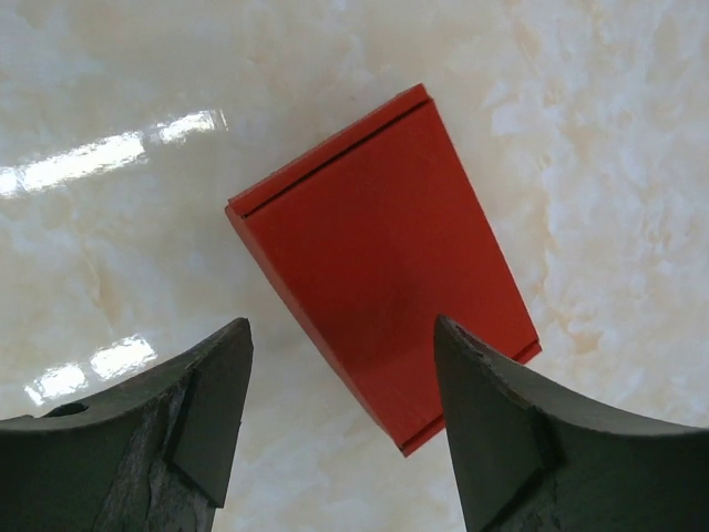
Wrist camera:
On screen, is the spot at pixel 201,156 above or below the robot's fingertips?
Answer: above
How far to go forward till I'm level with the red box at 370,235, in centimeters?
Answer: ~2.9 cm
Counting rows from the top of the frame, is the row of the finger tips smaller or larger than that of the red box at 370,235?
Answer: larger
